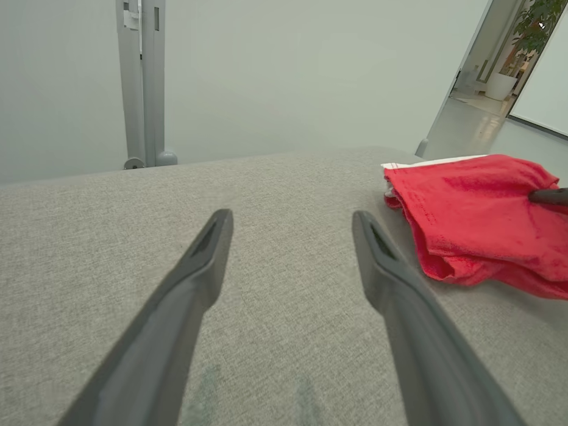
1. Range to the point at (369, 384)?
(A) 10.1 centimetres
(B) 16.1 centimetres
B
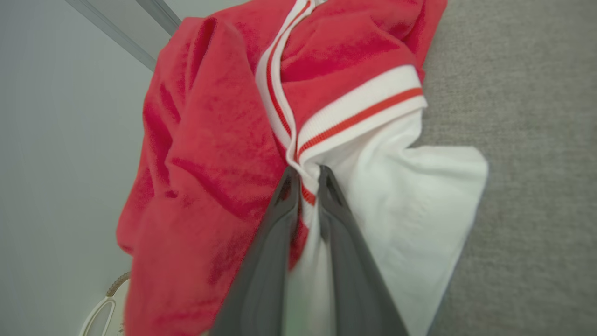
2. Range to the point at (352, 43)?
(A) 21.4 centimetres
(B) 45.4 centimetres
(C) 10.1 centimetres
C
